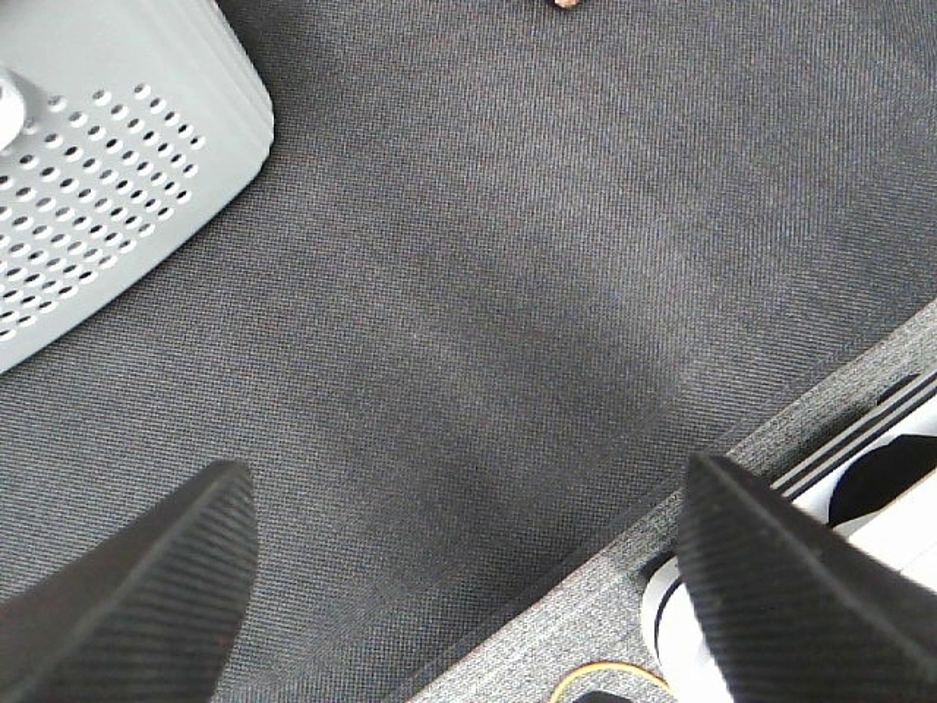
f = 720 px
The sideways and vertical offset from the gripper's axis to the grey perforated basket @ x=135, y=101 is 109 mm to the left and 54 mm up.
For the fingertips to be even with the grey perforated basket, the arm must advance 157 mm.
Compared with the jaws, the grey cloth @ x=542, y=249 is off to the right.
